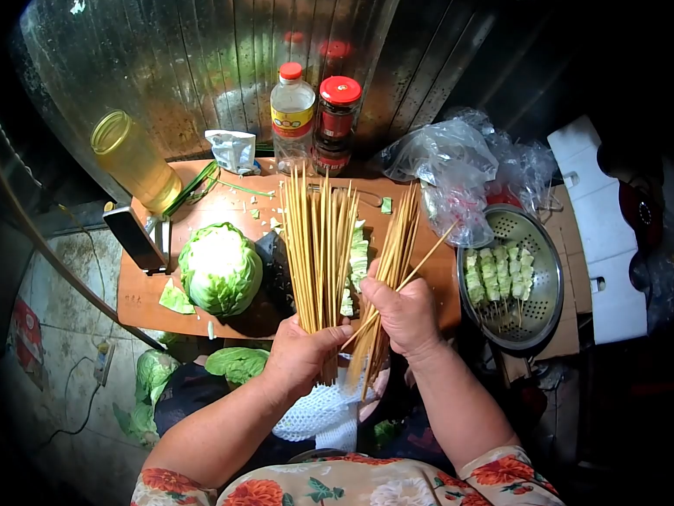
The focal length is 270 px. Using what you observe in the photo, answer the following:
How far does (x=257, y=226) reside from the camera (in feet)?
1.739

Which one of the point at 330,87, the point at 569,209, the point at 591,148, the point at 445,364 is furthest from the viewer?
the point at 569,209

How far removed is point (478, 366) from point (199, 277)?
0.819 meters

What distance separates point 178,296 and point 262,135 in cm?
39.2

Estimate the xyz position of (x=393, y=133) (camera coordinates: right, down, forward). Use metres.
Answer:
(0.120, -0.262, 0.539)

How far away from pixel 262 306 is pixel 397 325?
31.4cm

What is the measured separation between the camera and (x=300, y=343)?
0.899 feet

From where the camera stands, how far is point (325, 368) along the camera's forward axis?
0.296 metres

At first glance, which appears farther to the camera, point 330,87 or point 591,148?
point 591,148

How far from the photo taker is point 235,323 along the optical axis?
49.6cm

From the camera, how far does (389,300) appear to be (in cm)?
26.7

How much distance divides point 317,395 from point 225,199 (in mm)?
465

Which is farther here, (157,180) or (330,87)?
(157,180)

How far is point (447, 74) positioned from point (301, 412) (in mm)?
715

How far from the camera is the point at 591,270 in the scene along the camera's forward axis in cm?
42.8

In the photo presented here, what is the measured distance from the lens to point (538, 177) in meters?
0.580

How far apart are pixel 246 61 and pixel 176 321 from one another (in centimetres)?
50.2

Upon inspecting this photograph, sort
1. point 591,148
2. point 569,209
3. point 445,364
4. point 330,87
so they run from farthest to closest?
point 569,209 → point 591,148 → point 330,87 → point 445,364

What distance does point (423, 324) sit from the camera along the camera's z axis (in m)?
0.260

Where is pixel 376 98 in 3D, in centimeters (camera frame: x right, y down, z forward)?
(6.8, -28.9, 43.9)

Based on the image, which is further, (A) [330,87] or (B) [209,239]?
(B) [209,239]

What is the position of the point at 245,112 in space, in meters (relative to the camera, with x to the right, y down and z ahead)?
(-0.190, -0.278, 0.463)

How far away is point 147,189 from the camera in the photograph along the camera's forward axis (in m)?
0.448
